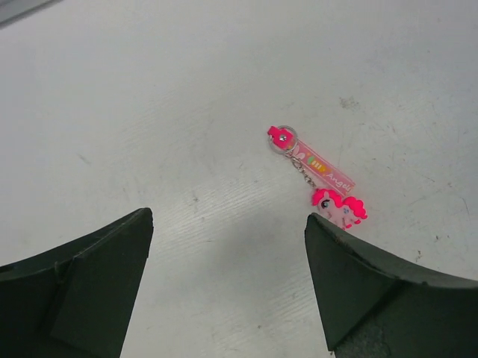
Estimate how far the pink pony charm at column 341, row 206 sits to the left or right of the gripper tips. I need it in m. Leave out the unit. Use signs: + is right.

0.106

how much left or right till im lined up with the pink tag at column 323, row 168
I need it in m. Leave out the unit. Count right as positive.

0.089

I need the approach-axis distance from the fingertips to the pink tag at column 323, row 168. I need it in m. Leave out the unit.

0.117

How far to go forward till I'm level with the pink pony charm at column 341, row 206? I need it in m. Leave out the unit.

0.084

